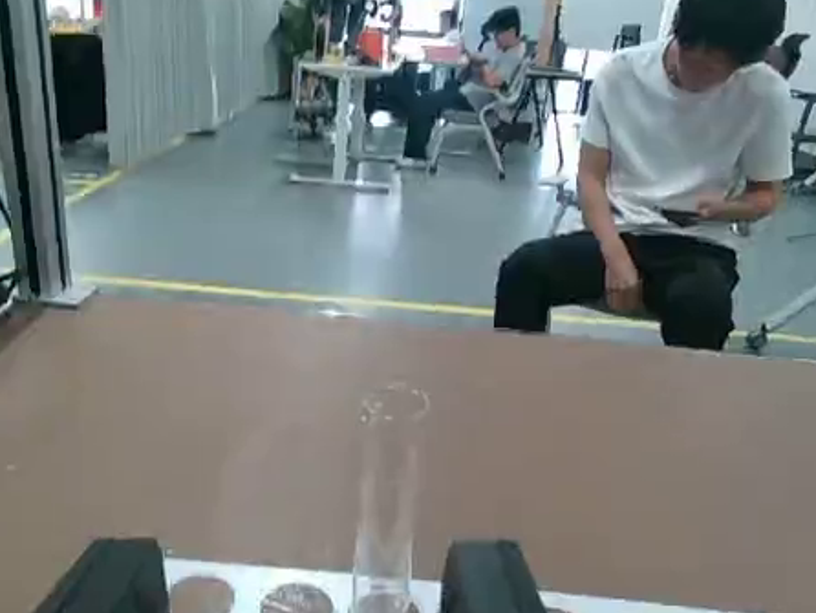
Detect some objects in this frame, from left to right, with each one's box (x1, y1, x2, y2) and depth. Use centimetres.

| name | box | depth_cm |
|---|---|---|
| white desk | [289, 60, 397, 194] | 504.7 |
| office chair | [428, 49, 534, 181] | 507.5 |

